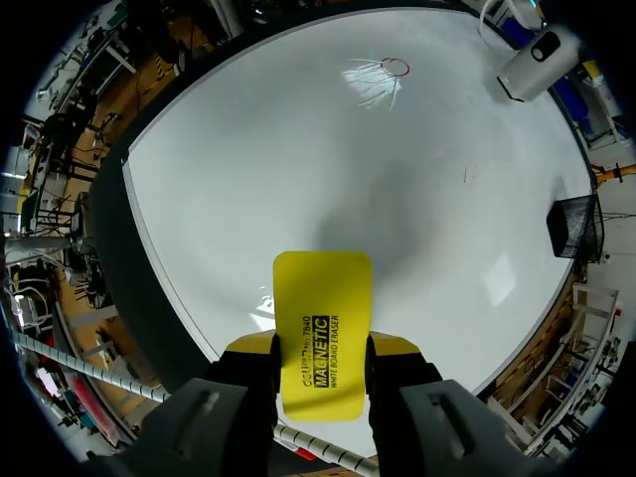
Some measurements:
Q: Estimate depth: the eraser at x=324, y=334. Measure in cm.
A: Depth: 9.1 centimeters.
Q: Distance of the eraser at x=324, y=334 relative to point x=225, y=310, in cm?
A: About 13.7 centimeters, straight-line.
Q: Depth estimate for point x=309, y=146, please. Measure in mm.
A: 182 millimeters or so.
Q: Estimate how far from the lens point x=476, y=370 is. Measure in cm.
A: That's 17.6 centimeters.
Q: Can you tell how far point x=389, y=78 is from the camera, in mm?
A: 179 millimeters, roughly.
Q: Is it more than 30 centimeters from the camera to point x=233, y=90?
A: no
